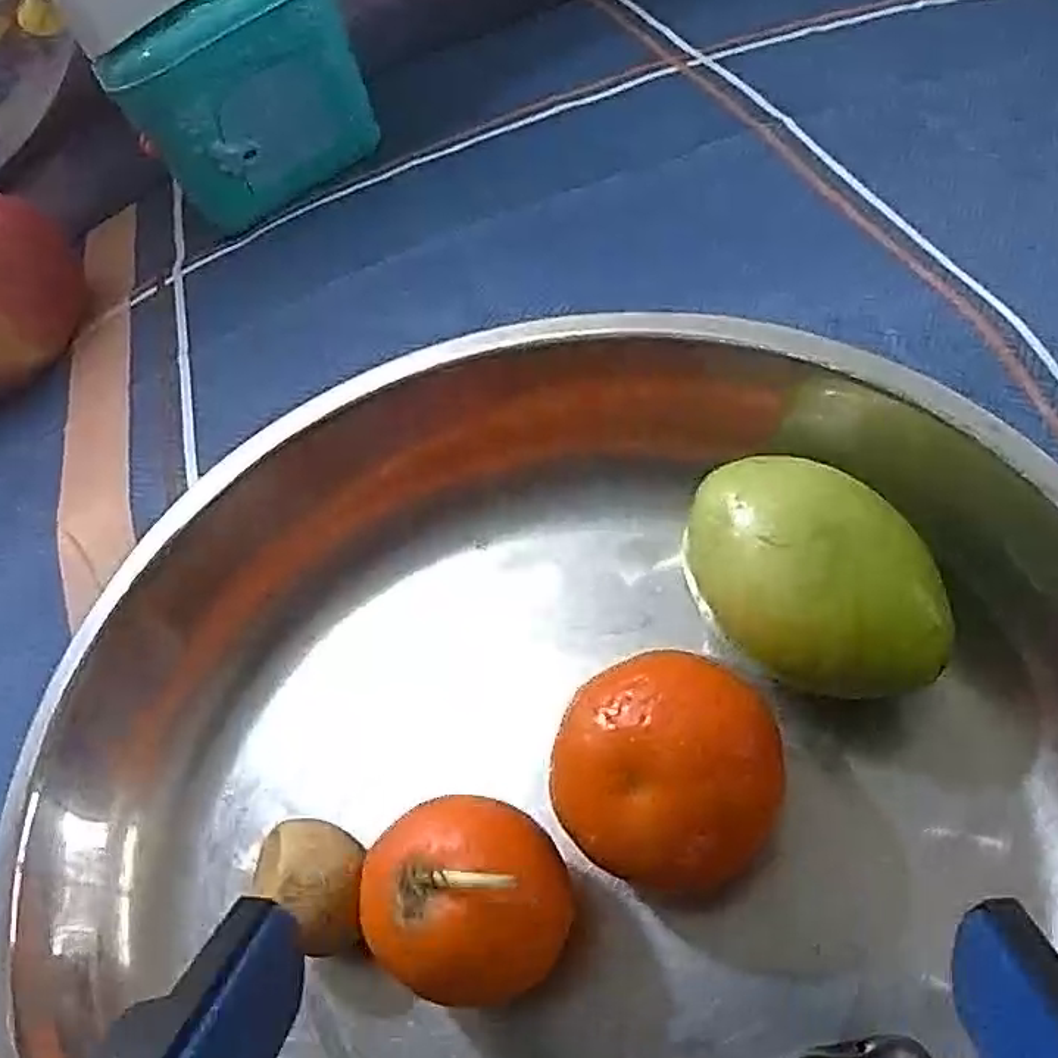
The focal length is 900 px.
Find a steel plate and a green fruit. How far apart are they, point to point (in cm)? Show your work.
Steel plate: at (156, 596), depth ≈ 17.4 cm
Green fruit: at (818, 577), depth ≈ 14.5 cm
Offset across the image ≈ 13.1 cm
Depth offset = 17.4 − 14.5 = 2.9 cm
Distance = √(offset across the image² + depth offset²) = √(13.1² + 2.9²) = 13.4 cm
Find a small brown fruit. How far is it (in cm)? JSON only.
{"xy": [314, 883], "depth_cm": 15.1}
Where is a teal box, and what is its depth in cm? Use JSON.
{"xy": [245, 89], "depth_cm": 22.7}
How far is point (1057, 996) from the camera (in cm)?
8.5
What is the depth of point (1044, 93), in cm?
24.2
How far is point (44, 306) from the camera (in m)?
0.243
